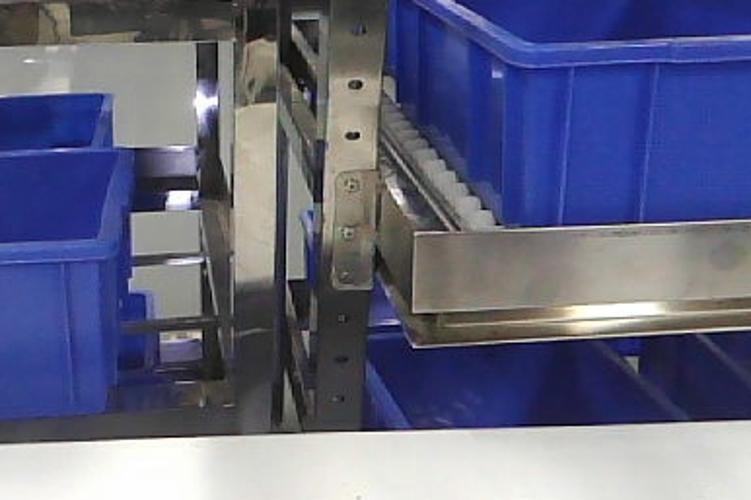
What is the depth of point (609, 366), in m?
1.308
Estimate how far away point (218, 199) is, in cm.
160.0
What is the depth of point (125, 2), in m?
0.760
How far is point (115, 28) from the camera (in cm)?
76.1
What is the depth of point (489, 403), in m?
1.425
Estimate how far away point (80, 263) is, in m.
0.845
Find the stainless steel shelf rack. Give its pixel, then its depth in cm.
(325, 263), 90.2 cm
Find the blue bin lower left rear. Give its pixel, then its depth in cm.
(16, 123), 158.4 cm
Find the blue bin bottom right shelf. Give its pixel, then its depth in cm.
(588, 380), 135.9 cm
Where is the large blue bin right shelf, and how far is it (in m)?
(557, 92), 0.738 m
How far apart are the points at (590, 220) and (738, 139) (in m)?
0.133
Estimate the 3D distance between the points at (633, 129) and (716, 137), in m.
0.072
